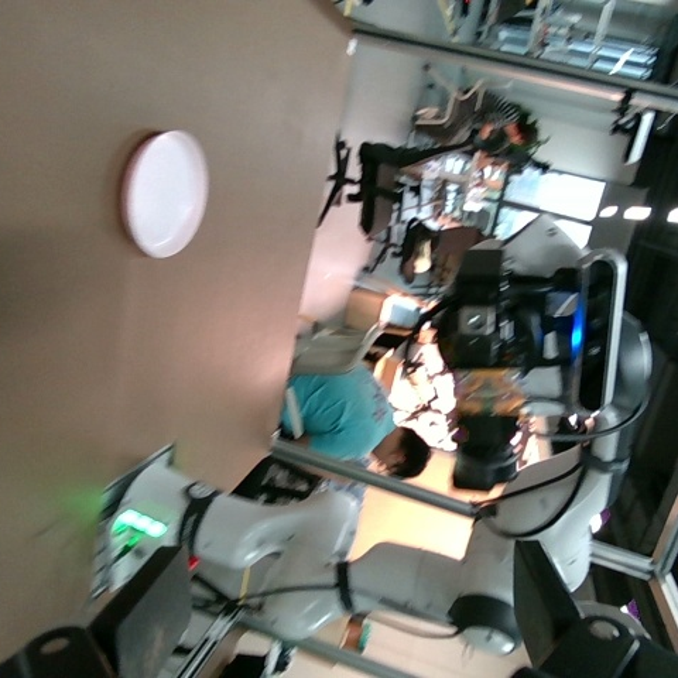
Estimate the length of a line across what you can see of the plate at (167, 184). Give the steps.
True span ≈ 18.6 cm
Opposite edges: (165, 132), (165, 256)
Span in pixels = 256 − 132 = 124 px
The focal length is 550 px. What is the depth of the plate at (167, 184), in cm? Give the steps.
Distance from the camera = focal length × true span ÷ span in pixels = 550 × 18.6 ÷ 124 = 82.5 cm
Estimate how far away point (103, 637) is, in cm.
11.2
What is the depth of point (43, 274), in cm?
65.1
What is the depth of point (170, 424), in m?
1.049
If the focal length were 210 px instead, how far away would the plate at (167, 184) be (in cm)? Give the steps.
Distance from the camera = focal length × true span ÷ span in pixels = 210 × 18.6 ÷ 124 = 31.5 cm
